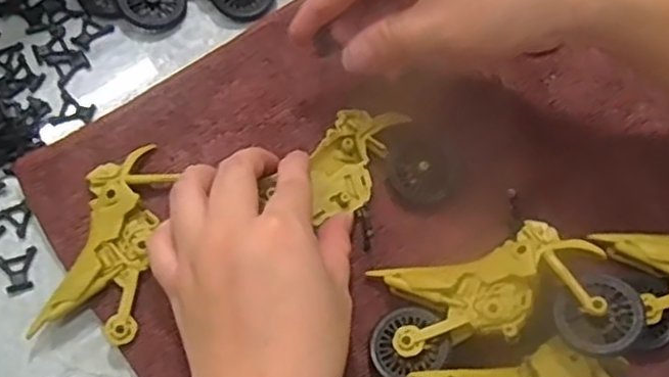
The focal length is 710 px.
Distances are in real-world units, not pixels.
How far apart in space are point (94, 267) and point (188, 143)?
80 millimetres

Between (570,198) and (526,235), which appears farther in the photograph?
(570,198)

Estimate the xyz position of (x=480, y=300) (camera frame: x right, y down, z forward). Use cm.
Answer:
(6.6, 5.1, 32.2)

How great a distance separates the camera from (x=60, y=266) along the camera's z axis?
354 millimetres

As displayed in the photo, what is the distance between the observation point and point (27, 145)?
373 millimetres

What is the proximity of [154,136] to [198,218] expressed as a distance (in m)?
0.084

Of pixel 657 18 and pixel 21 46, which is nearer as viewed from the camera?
pixel 657 18

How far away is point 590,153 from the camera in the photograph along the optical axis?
0.377m

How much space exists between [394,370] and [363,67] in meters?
0.143

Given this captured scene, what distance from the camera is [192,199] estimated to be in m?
0.320

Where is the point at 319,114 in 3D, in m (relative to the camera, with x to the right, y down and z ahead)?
(-0.008, -0.040, 0.382)

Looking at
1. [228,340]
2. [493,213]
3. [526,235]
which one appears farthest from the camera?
[493,213]

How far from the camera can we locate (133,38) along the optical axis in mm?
403

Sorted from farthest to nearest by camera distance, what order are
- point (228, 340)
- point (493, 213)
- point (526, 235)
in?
point (493, 213), point (526, 235), point (228, 340)

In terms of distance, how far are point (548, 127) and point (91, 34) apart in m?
0.258

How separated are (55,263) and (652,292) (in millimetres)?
291

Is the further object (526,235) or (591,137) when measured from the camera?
(591,137)

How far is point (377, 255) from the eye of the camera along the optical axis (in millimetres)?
357

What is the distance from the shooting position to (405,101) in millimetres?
378

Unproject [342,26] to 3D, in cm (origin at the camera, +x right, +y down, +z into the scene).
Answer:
(0.4, -8.0, 35.1)

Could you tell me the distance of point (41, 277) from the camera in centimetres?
35.0

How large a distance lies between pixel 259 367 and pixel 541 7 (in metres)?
0.187

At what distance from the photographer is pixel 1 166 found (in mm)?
369
